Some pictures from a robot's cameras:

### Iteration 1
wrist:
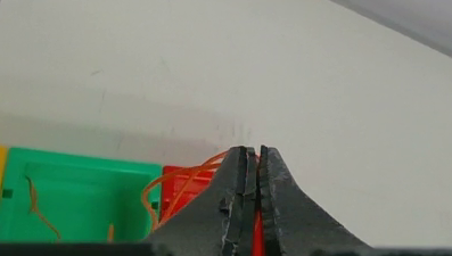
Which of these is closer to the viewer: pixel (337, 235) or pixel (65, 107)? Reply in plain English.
Closer: pixel (337, 235)
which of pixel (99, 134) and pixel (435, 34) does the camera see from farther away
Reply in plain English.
Pixel (435, 34) sits farther back.

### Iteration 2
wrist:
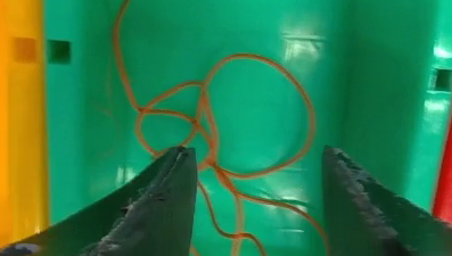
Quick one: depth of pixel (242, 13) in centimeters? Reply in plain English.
Somewhere near 20.9 centimetres.
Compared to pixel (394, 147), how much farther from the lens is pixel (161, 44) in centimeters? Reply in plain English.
Around 5.1 centimetres, I think.
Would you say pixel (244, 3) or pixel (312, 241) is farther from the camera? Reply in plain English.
Pixel (312, 241) is more distant.
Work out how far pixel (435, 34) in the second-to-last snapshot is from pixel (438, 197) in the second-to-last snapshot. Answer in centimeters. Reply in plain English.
I get 25.3 centimetres.
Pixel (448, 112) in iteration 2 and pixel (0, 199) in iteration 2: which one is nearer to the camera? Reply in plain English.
Pixel (448, 112) in iteration 2 is in front.
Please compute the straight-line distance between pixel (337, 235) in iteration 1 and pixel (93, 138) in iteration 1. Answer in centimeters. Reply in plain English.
Just about 43.2 centimetres.
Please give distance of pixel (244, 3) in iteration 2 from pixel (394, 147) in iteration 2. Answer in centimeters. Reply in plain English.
That's roughly 8.9 centimetres.
